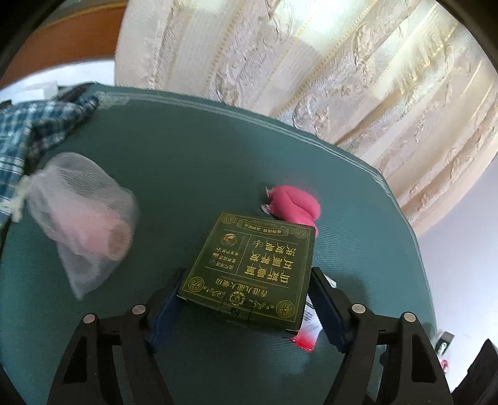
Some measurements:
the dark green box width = 6 centimeters
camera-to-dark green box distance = 10 centimeters
